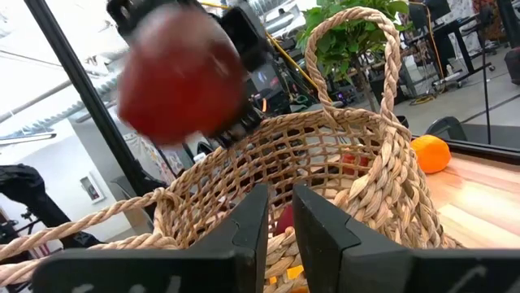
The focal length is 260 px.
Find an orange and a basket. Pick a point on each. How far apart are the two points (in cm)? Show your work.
Orange: at (431, 147), depth ~ 50.9 cm
Basket: at (293, 153), depth ~ 41.3 cm
Difference across the image ~ 28.3 cm
Depth difference = 50.9 - 41.3 = 9.6 cm
Total distance = sqrt(difference across the image**2 + depth difference**2) = sqrt(28.3**2 + 9.6**2) = 29.9 cm
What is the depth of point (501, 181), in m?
0.40
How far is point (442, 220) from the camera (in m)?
0.38
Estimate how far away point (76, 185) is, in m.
4.84
